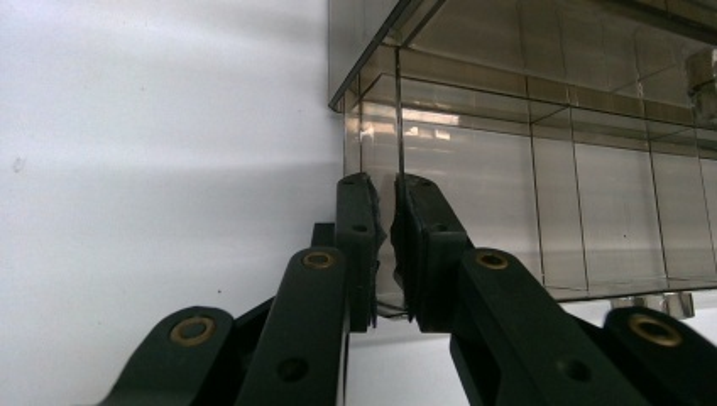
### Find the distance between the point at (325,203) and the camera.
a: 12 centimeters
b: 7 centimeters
a

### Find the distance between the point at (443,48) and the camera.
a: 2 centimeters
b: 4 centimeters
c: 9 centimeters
c

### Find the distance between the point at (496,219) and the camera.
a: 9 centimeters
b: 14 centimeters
b

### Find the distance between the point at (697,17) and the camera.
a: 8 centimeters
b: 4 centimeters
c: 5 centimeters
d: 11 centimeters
a

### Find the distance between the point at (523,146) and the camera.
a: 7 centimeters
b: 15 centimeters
b

